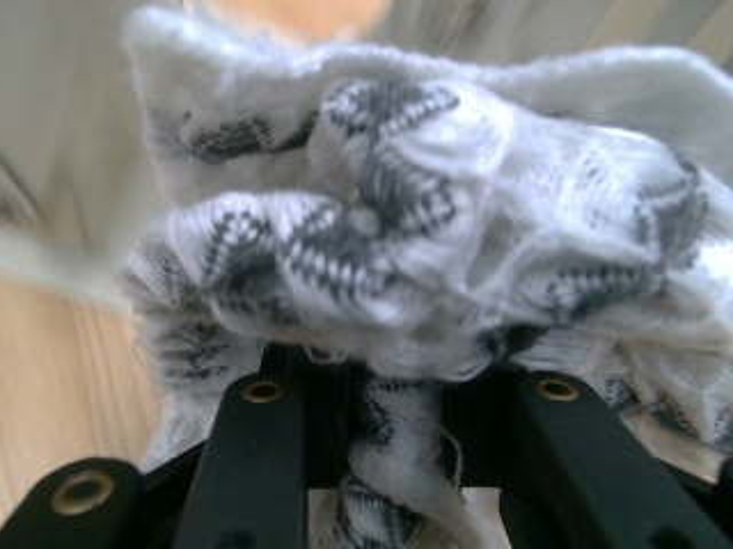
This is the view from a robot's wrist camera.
I need the actual distance from the cloth at column 450, row 229 to the point at column 292, row 33, not the on-screen one. In inches, please.
6.9 inches.

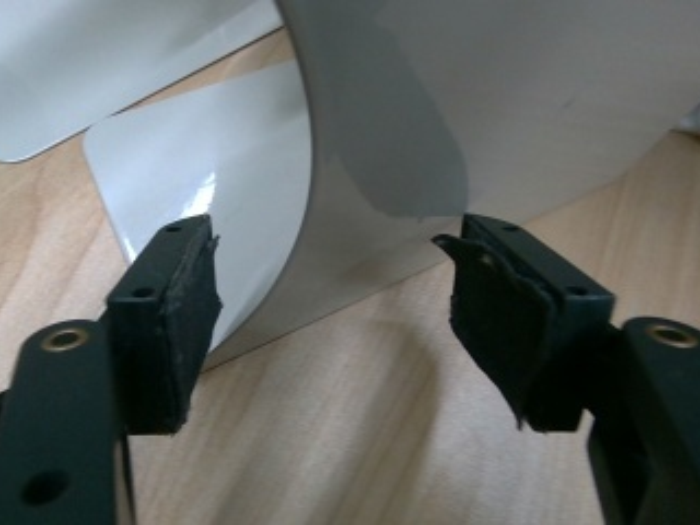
I need the actual distance from the point at column 386, row 451 to the point at column 217, row 375, not the on-screen one. In inches, please.
1.6 inches.

